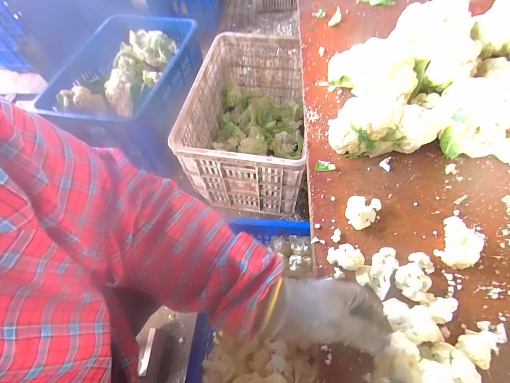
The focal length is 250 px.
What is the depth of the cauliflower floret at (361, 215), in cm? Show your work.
Edges: (345, 208), (381, 208)
True size ≈ 5.9 cm
Apparent size = 381 - 345 = 36 px
Distance = focal length × true size / apparent size = 250 × 5.9 / 36 = 41.0 cm
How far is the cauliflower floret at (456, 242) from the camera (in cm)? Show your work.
Edges: (462, 220), (447, 265)
True size ≈ 7.2 cm
Apparent size = √((462 - 447)² + (265 - 220)²) = 47 px
Distance = focal length × true size / apparent size = 250 × 7.2 / 47 = 38.3 cm
